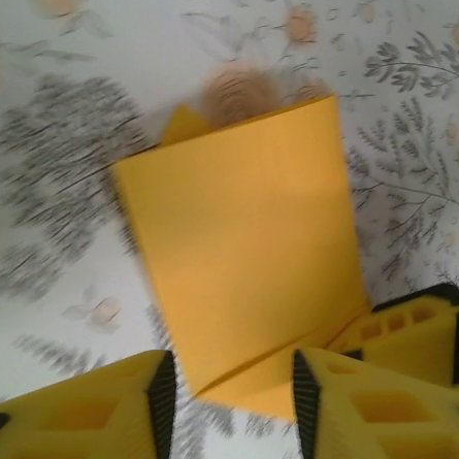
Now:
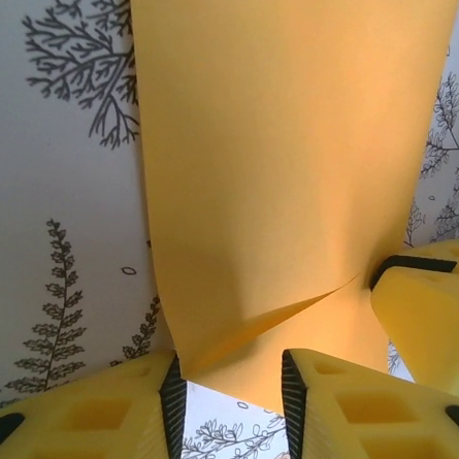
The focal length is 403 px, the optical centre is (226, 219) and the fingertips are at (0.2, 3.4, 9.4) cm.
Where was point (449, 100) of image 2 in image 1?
[358, 160]
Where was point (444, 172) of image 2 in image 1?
[376, 202]
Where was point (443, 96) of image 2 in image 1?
[351, 160]
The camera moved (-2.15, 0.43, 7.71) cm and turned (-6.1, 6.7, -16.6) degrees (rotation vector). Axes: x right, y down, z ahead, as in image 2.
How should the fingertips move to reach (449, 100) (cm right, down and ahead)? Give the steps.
In image 1: (358, 160)
Lens distortion: small
Corrected for the turn = (358, 160) rotated by (6.1, -6.7, 16.6) degrees = (327, 152)
Parallax in x = 327 - 449 = -122 px
Pixels from centre = 327 - 226 = 101 px
Depth = (focal length × move right - pixels from centre × move ahead) / parallax = (403 × (-2.15) - 101 × 7.71) / (-122) = (-866.45 - 778.71) / (-122) = -1645.16 / (-122) = 13.5 cm
Right of the camera = (x - centre x) × depth / focal length = (449 - 226) × 13.5 / 403 = 7.5 cm
Down from the camera = (y - centre y) × depth / focal length = (100 - 219) × 13.5 / 403 = -4.0 cm
Offset = (right, down, depth) - fingertips = (7.5, -4.0, 13.5) - (0.2, 3.4, 9.4) = (7.3, -7.4, 4.1) cm
Between the fingers? no
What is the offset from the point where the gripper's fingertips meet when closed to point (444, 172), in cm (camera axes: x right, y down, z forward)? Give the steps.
In image 1: (376, 202)
Lens distortion: small
Corrected for the turn = (376, 202) rotated by (6.1, -6.7, 16.6) degrees = (330, 196)
Parallax in x = 330 - 444 = -114 px
Pixels from centre = 330 - 226 = 104 px
Depth = (focal length × move right - pixels from centre × move ahead) / parallax = (403 × (-2.15) - 104 × 7.71) / (-114) = (-866.45 - 801.84) / (-114) = -1668.29 / (-114) = 14.6 cm
Right of the camera = (x - centre x) × depth / focal length = (444 - 226) × 14.6 / 403 = 7.9 cm
Down from the camera = (y - centre y) × depth / focal length = (172 - 219) × 14.6 / 403 = -1.7 cm
Offset = (right, down, depth) - fingertips = (7.9, -1.7, 14.6) - (0.2, 3.4, 9.4) = (7.7, -5.1, 5.2) cm
Between the fingers? no
